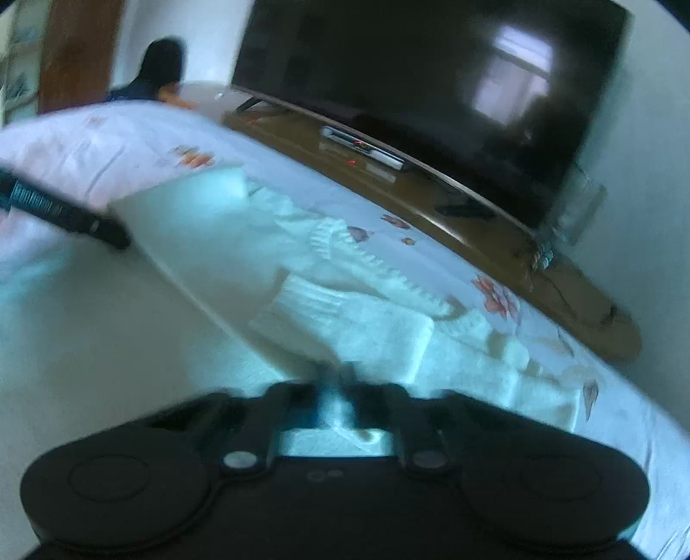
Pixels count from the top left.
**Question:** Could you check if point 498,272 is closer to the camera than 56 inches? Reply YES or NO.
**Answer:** YES

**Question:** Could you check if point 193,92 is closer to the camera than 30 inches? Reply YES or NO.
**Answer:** NO

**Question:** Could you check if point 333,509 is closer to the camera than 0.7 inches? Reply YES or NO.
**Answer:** NO

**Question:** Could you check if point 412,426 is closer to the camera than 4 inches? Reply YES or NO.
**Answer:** YES

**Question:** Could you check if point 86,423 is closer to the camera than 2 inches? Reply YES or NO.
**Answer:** NO

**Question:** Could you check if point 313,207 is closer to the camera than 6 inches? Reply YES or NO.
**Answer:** NO

